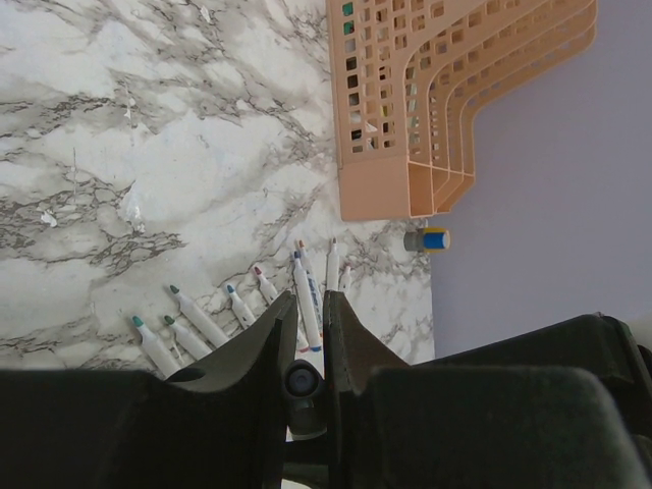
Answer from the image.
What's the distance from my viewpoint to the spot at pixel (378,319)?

Close to 0.572 m.

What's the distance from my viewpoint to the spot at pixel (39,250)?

Close to 0.217 m.

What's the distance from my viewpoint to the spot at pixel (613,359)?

Close to 0.118 m.

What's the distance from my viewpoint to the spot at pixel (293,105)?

Close to 0.413 m.

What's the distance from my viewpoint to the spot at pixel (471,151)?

Close to 0.699 m.

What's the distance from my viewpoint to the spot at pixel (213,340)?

Close to 0.311 m.

